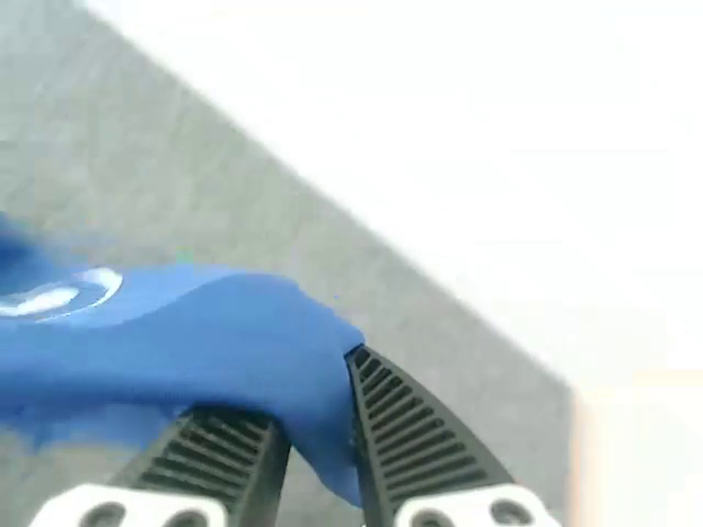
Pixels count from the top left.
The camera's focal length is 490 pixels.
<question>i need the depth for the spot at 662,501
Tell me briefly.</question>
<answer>About 0.514 metres from the camera.</answer>
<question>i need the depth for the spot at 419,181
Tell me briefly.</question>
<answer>About 0.498 metres from the camera.</answer>
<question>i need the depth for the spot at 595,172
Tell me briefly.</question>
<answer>About 0.429 metres from the camera.</answer>
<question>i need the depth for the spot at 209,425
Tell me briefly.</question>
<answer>About 0.094 metres from the camera.</answer>
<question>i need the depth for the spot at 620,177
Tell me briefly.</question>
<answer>About 0.424 metres from the camera.</answer>
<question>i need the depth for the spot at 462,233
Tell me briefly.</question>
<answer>About 0.526 metres from the camera.</answer>
